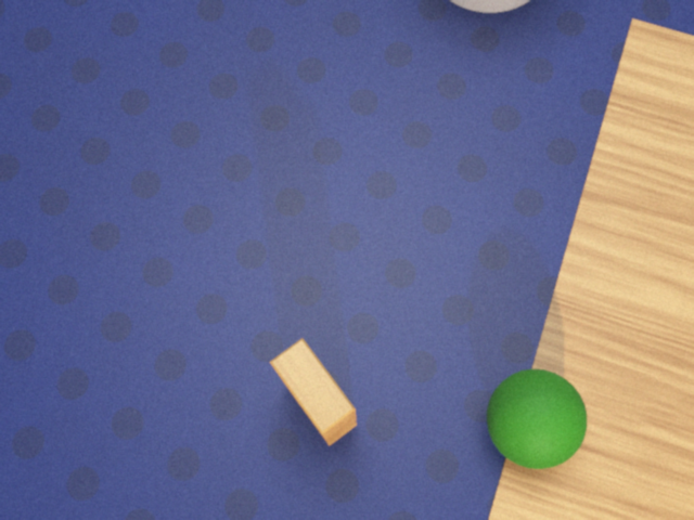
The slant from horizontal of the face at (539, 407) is 10°.
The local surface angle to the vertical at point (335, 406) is 90°.
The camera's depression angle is 74°.
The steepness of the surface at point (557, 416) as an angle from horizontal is 13°.
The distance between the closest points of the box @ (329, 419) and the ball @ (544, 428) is 57mm.
